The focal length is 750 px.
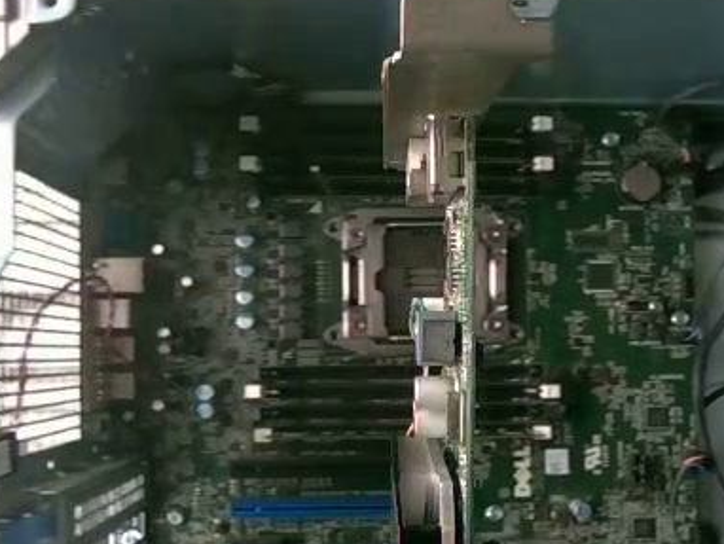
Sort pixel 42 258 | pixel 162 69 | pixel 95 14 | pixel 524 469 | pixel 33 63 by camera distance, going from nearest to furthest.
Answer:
1. pixel 33 63
2. pixel 95 14
3. pixel 42 258
4. pixel 162 69
5. pixel 524 469

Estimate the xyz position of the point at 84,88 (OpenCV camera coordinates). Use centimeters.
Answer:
(-10.9, -7.2, 30.6)

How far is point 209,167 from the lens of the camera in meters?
0.397

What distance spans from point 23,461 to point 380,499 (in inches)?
6.63

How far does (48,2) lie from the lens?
10.10 inches

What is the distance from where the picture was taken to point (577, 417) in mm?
379

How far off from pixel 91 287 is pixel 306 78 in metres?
0.143

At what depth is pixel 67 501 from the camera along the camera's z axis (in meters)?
0.280

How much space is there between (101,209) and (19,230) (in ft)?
0.295

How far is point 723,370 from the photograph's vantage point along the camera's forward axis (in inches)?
15.28

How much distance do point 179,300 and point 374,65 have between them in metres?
0.152

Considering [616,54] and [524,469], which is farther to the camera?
[524,469]

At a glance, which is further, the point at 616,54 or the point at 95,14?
the point at 616,54

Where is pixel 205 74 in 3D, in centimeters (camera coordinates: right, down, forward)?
(-7.2, -9.0, 35.7)

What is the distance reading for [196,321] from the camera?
15.30 inches

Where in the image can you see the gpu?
(434, 508)

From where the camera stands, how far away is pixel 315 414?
14.86 inches

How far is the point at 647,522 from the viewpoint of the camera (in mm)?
371
